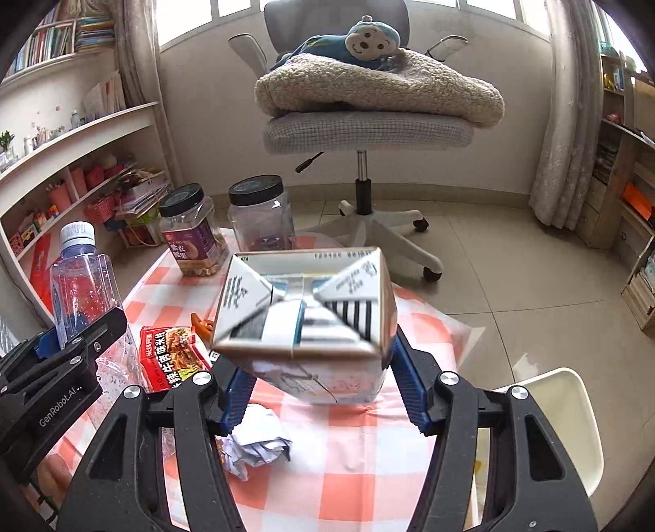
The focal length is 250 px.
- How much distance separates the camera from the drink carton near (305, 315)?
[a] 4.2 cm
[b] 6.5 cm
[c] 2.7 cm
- b
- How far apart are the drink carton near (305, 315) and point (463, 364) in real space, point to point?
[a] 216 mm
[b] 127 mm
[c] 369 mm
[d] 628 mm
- d
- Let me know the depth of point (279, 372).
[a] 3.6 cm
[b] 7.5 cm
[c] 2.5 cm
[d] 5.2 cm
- b
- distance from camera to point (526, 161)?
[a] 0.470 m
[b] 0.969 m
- b
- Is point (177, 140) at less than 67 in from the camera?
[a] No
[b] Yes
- b
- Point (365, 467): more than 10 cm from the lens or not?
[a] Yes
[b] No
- a
